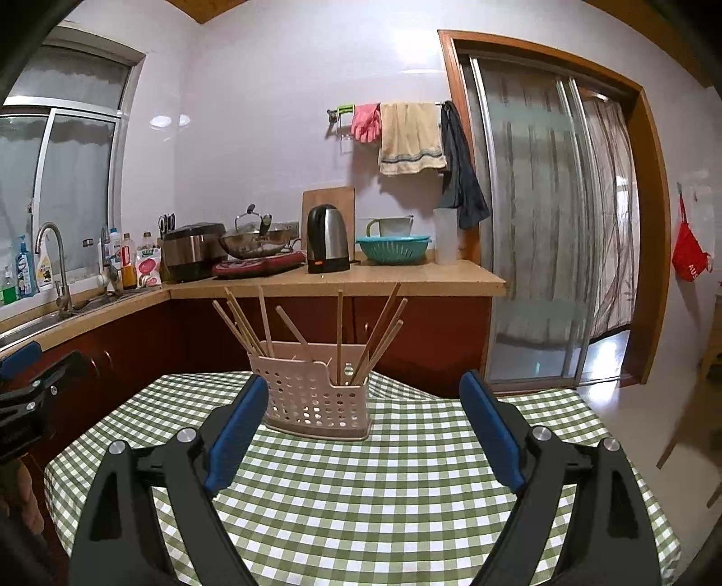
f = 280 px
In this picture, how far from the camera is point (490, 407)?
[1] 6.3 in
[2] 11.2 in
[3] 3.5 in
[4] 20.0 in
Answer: 3
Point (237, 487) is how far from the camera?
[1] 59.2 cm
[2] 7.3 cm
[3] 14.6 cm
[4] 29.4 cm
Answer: 4
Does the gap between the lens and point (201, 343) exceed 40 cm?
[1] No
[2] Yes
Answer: 2
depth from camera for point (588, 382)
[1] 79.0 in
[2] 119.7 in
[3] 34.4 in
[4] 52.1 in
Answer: 4
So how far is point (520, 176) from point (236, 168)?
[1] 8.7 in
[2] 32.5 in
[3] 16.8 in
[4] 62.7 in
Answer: 4
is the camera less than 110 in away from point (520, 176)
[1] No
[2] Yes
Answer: 2
